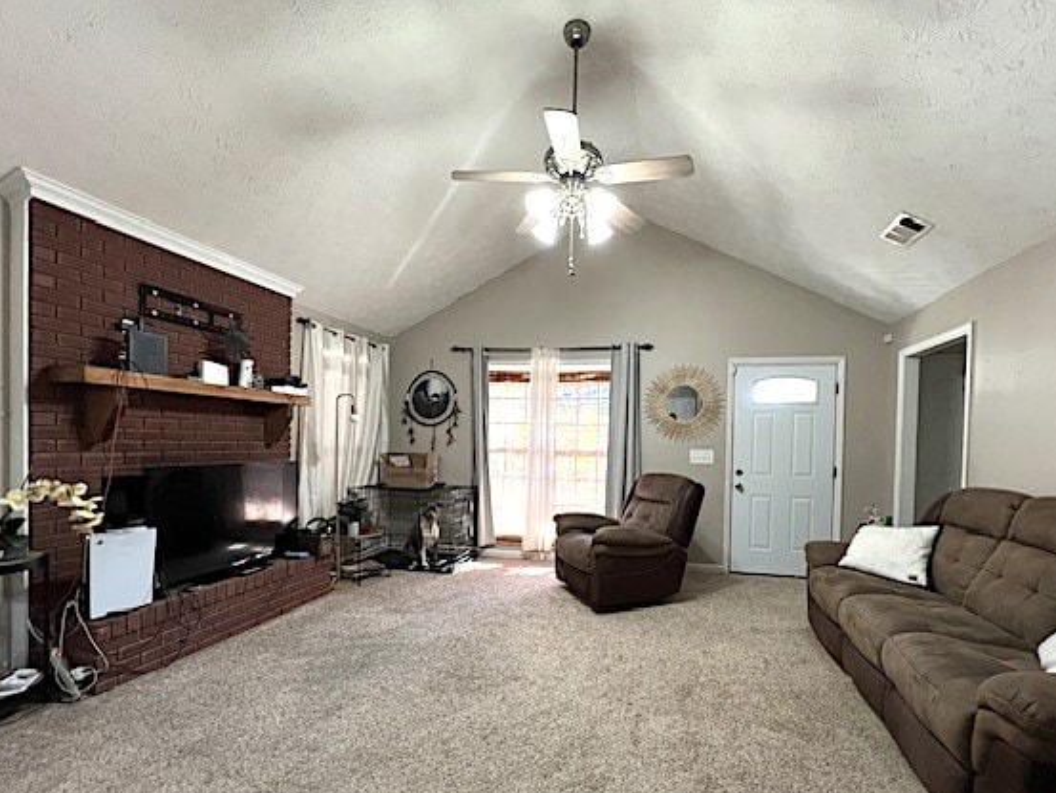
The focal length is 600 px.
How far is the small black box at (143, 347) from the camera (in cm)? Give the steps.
Edge pixels: (146, 327), (146, 374)
True size ≈ 25.3 cm
Size in the image = 374 − 327 = 47 px
Depth = focal length × true size ÷ size in the image = 600 × 25.3 ÷ 47 = 323.0 cm
